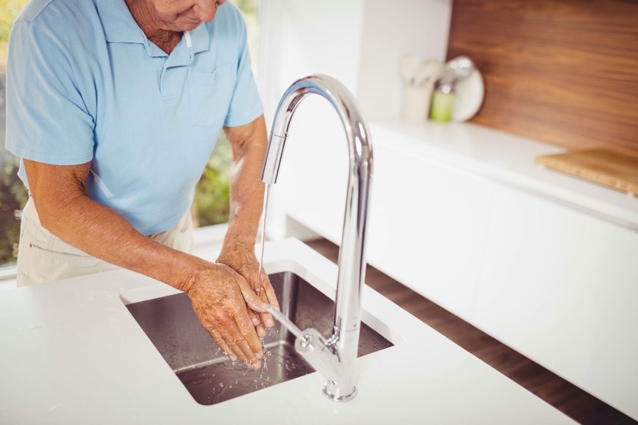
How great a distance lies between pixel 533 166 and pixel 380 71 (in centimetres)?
93

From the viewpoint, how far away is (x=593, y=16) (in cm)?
238

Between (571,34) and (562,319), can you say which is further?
(571,34)

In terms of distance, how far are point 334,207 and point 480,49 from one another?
1014 millimetres

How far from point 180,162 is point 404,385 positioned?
2.53ft

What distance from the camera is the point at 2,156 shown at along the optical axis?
253 centimetres

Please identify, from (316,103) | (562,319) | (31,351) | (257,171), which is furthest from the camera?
(316,103)

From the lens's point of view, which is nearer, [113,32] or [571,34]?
[113,32]

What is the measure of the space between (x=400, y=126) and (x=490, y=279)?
0.87 meters

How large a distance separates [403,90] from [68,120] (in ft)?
6.61

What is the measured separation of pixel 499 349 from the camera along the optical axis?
249cm

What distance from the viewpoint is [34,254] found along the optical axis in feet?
4.72

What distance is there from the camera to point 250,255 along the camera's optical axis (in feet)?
4.18

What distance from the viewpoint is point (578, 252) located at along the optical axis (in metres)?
1.91

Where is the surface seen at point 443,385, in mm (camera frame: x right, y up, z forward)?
(197, -274, 961)

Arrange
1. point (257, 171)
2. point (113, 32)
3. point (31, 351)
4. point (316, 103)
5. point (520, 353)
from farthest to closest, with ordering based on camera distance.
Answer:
point (316, 103) → point (520, 353) → point (257, 171) → point (113, 32) → point (31, 351)

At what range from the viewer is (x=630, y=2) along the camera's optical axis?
7.38 feet

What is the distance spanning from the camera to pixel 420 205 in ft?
8.01

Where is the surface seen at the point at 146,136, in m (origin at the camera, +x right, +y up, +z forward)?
(-0.38, 0.17, 1.33)

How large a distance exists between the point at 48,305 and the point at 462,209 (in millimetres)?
1565

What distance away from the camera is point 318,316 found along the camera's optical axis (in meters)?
1.33

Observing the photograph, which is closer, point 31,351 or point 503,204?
point 31,351

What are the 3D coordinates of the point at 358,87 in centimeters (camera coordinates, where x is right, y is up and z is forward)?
(18, 57, 277)
